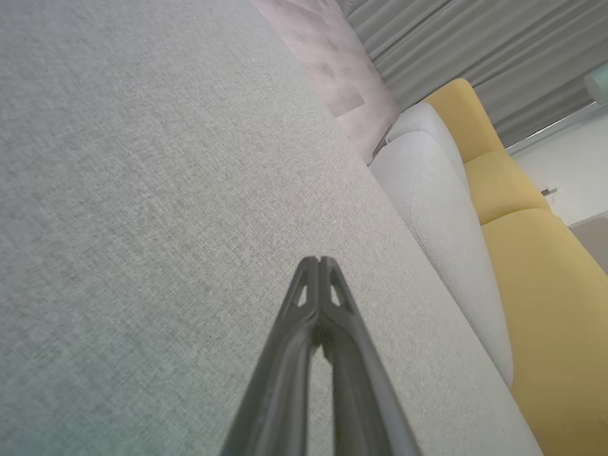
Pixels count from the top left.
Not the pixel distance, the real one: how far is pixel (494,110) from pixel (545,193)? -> ~1.47 meters
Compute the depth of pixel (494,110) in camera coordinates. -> It's roughly 3.10 meters from the lens.
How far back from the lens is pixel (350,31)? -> Roughly 2.99 meters.
